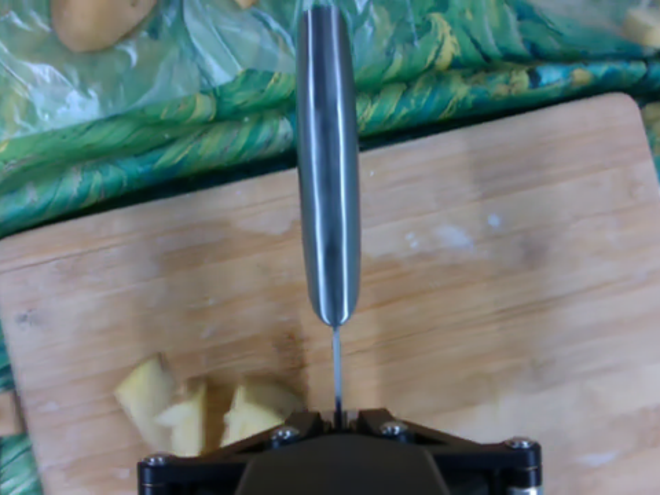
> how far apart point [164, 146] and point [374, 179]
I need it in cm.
10.2 cm
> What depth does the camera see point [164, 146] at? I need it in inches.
11.7 in
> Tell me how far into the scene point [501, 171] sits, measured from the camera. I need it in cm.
30.6 cm
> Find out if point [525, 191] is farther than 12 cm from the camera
Yes
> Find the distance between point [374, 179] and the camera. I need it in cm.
30.8 cm
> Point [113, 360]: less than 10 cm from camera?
No
